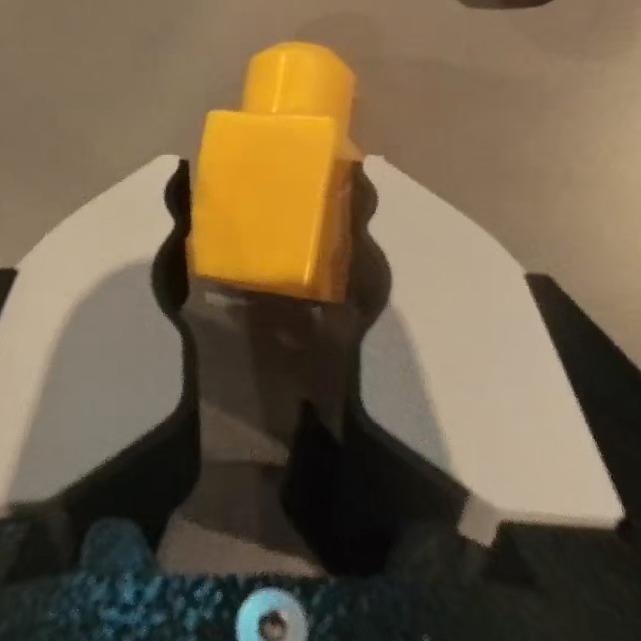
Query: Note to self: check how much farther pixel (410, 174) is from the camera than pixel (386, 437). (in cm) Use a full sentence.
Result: Taking pixel (386, 437) as the reference, pixel (410, 174) is farther away by 7.8 cm.
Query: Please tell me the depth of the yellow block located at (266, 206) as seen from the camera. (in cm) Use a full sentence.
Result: The yellow block located at (266, 206) has a depth from the camera of 12.7 cm.
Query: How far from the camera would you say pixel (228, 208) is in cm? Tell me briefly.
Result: The camera depth at pixel (228, 208) is 12.9 cm.
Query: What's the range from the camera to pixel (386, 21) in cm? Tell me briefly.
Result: The distance between the lens and pixel (386, 21) is 15.0 cm.
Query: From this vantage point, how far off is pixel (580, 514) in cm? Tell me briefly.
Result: Pixel (580, 514) sits 7.0 cm from the camera.
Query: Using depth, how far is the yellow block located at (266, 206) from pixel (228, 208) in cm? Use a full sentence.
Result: The real-world distance between the yellow block located at (266, 206) and pixel (228, 208) is approximately 0.9 cm.
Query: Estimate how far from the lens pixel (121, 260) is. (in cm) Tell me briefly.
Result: Looking through the camera, pixel (121, 260) is about 9.3 cm away.
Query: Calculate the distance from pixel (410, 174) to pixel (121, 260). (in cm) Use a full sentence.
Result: Taking depth into account, pixel (410, 174) and pixel (121, 260) are 8.5 cm apart.
